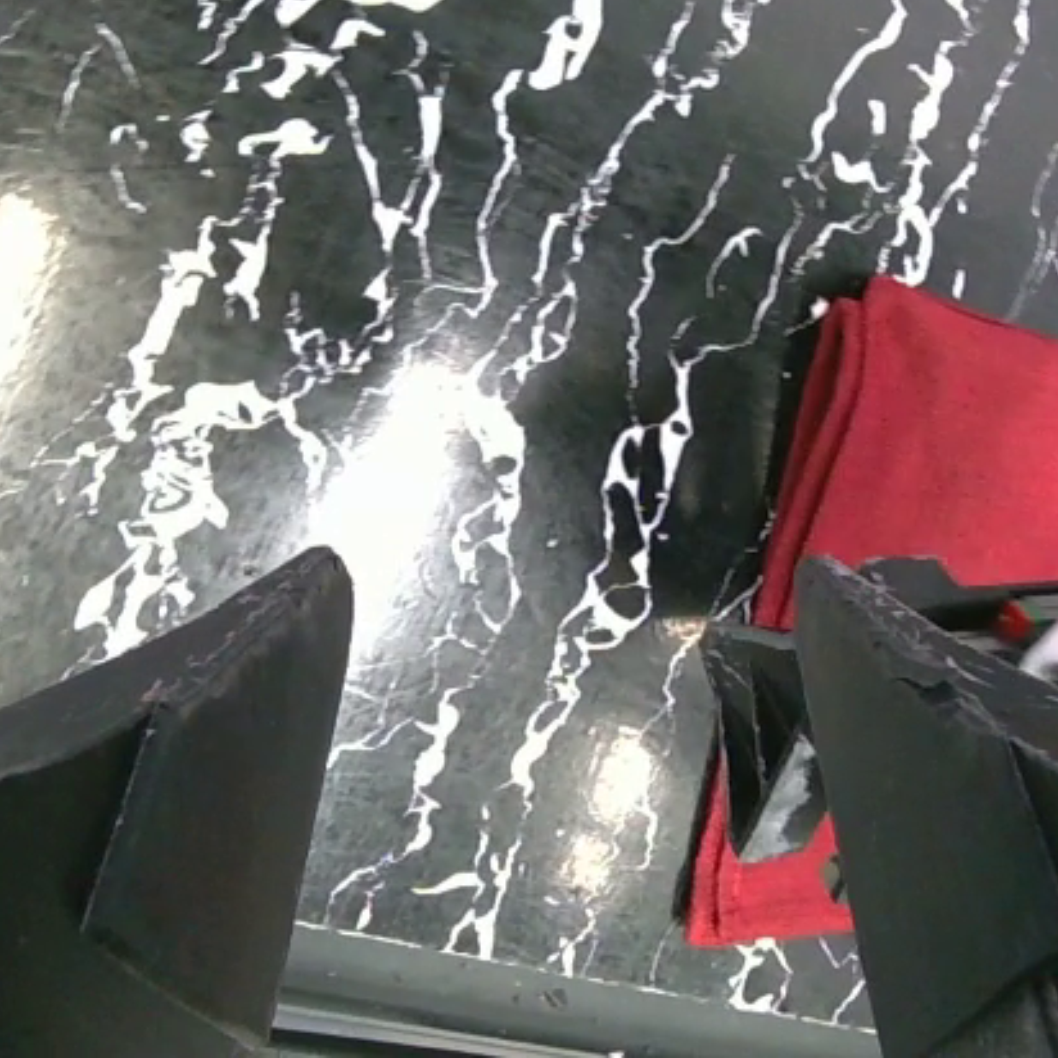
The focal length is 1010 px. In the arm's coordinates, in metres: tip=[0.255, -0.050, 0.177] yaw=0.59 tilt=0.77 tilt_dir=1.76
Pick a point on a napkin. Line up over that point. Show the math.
Napkin: at (961, 455)
Going straight down, the gripper lands at: (389, 424)
Gap right in the image ≈ 0.207 m
Gap up in the image ≈ -0.018 m
Image right, in the arm's axes = (cos(yaw), sin(yaw)) = (cos(0.59), sin(0.59)) = (0.831, 0.556)
Image up, in the arm's axes = (-sin(yaw), cos(yaw)) = (-0.556, 0.831)
Move = gap right * image right + gap up * image up = 0.207 * (0.831, 0.556) + (-0.018) * (-0.556, 0.831) = (0.182, 0.100) m
Target = tip + move = (0.255, -0.050) + (0.182, 0.100) = (0.437, 0.050) m
Distance to move = sqrt(0.182^2 + 0.100^2) = 0.208 m
Already lined up (within 0.02 m)? 0.208 >= 0.02, so no
